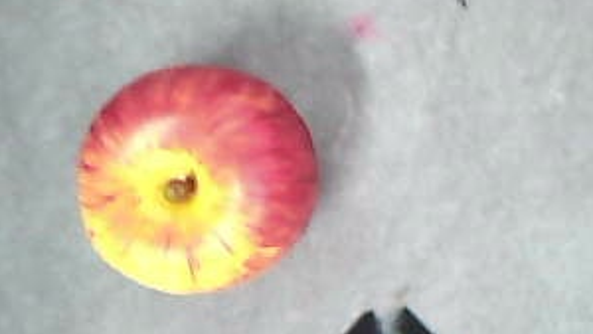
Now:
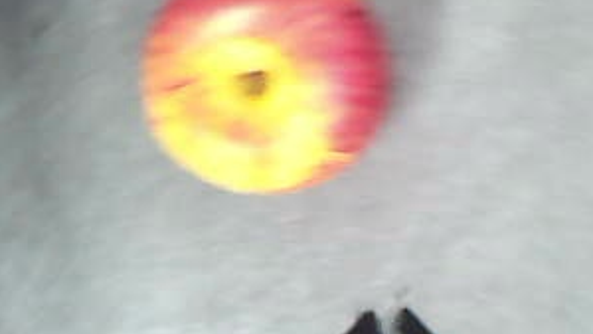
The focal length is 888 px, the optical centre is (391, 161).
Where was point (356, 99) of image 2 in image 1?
[276, 196]
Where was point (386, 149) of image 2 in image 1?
[325, 235]
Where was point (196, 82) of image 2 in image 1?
[126, 192]
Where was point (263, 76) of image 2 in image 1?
[189, 181]
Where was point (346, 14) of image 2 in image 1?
[259, 117]
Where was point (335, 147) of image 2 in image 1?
[260, 243]
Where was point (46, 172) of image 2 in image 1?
[4, 286]
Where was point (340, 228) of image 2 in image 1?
[288, 316]
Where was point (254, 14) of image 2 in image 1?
[171, 125]
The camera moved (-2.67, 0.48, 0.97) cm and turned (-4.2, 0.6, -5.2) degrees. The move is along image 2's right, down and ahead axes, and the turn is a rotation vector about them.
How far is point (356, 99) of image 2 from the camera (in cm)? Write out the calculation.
In image 1: (276, 196)
Lens distortion: small
Without the rotation = (276, 196) rotated by (4.2, -0.6, 5.2) degrees = (267, 120)
Parallax in x = 267 − 356 = -89 px
Pixels from centre = 267 − 391 = -124 px
Depth = (focal length × move right − pixels from centre × move ahead) ÷ parallax = (888 × (-2.67) − (-124) × 0.97) ÷ (-89) = (-2370.96 − (-120.28)) ÷ (-89) = -2250.68 ÷ (-89) = 25.3 cm
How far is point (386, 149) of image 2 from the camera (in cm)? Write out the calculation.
In image 1: (325, 235)
Lens distortion: small
Without the rotation = (325, 235) rotated by (4.2, -0.6, 5.2) degrees = (312, 163)
Parallax in x = 312 − 386 = -74 px
Pixels from centre = 312 − 391 = -79 px
Depth = (focal length × move right − pixels from centre × move ahead) ÷ parallax = (888 × (-2.67) − (-79) × 0.97) ÷ (-74) = (-2370.96 − (-76.63)) ÷ (-74) = -2294.33 ÷ (-74) = 31.0 cm
